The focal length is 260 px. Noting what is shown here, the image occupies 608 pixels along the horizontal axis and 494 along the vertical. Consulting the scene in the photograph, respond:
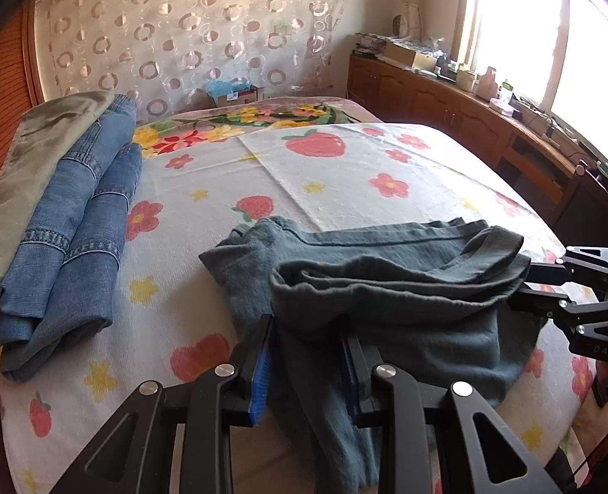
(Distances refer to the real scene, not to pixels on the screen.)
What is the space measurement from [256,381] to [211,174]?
0.785 feet

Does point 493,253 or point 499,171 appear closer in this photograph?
point 493,253

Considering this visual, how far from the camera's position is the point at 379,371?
0.073 metres

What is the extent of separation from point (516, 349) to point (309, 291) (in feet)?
0.510

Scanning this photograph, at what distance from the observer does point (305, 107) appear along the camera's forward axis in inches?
46.04

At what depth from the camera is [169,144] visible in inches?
34.26

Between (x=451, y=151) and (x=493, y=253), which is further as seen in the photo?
(x=451, y=151)

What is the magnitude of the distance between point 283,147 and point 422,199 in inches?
6.87

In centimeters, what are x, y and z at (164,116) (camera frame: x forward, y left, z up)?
(154.1, 103.7, 99.1)

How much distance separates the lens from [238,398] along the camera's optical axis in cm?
6.6

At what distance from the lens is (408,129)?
38.0 centimetres

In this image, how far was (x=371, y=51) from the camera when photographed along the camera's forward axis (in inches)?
60.45

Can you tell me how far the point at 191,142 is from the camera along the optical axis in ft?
2.876

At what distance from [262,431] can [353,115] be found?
51.55 inches

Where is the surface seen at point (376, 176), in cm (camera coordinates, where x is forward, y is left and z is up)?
(26.8, -7.9, 7.8)

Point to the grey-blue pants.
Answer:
(395,289)

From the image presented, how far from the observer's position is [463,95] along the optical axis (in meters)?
1.043
